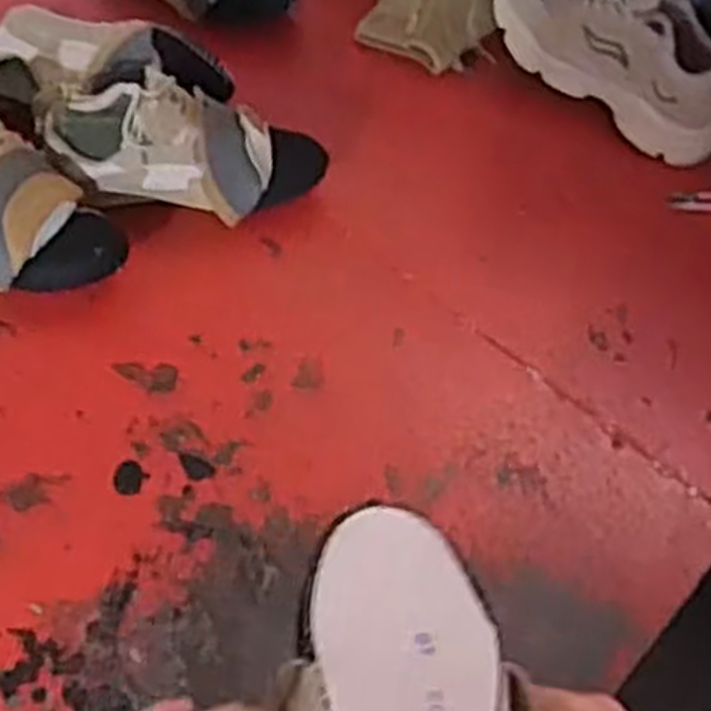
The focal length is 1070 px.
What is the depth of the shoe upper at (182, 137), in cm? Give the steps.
Edges: (55, 99), (290, 201)
True size ≈ 24.3 cm
Size in the image = √((290 - 55)² + (201 - 99)²) = 256 px
Distance = focal length × true size / size in the image = 1070 × 24.3 / 256 = 101.6 cm
